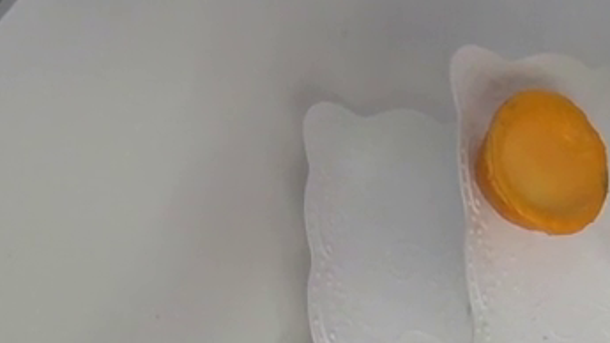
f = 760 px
- Find the true width of the round orange toy tart.
(1) 0.211 meters
(2) 0.054 meters
(3) 0.134 meters
(4) 0.085 meters
- 2
